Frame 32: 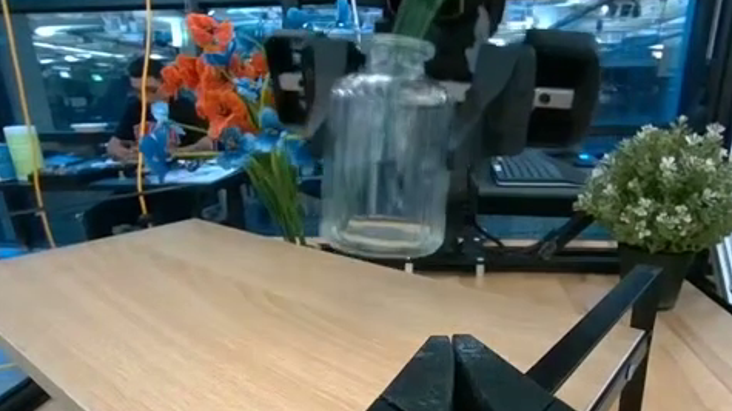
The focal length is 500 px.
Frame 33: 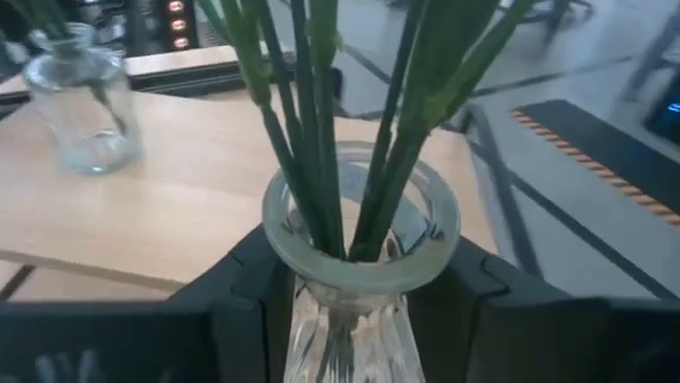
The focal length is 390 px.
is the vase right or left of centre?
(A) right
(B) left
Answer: B
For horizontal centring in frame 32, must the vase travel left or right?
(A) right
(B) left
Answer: B
